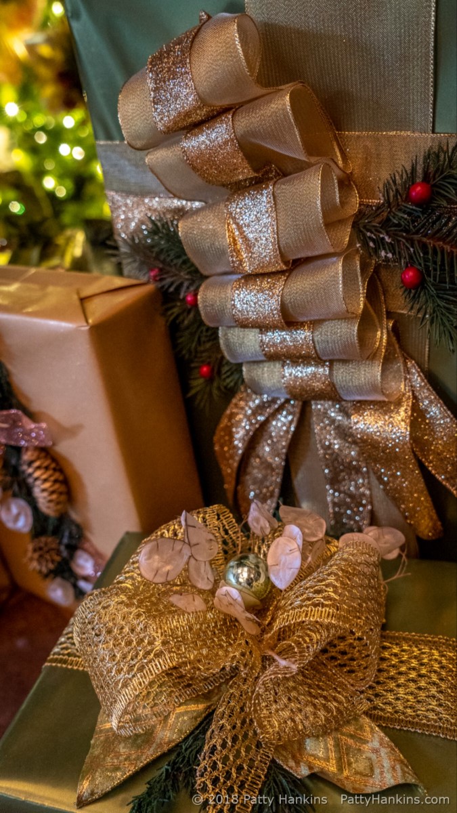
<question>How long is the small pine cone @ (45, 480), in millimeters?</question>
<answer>I'd put the small pine cone @ (45, 480) at 63mm.</answer>
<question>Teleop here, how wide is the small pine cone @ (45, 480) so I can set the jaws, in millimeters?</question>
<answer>Looks like 31mm.</answer>
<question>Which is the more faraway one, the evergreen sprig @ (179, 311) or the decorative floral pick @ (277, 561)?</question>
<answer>The evergreen sprig is farther.</answer>
